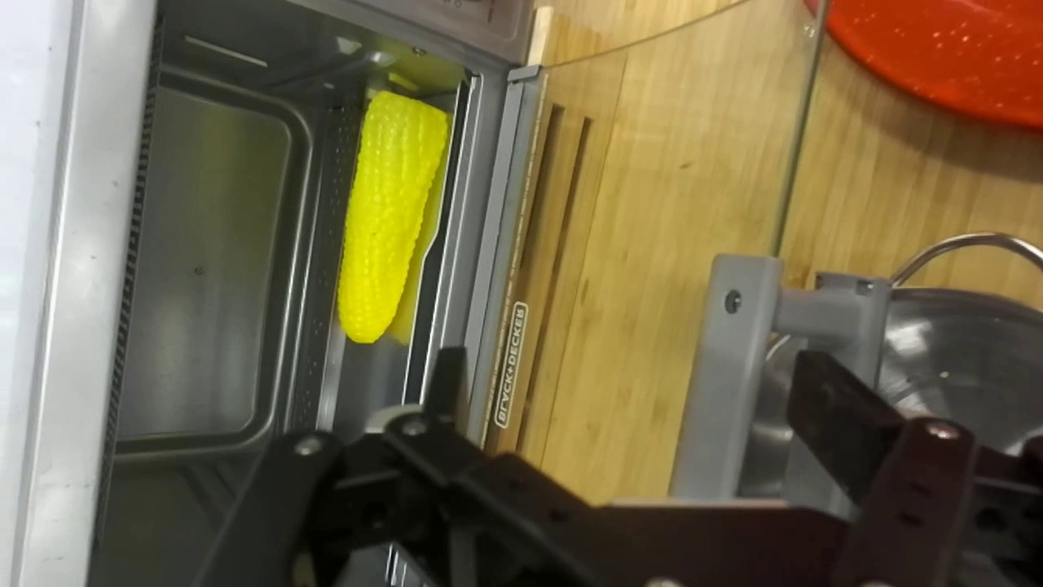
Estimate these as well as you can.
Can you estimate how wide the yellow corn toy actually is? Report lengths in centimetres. About 4.7 centimeters
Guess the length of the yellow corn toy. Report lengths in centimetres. About 15.7 centimeters
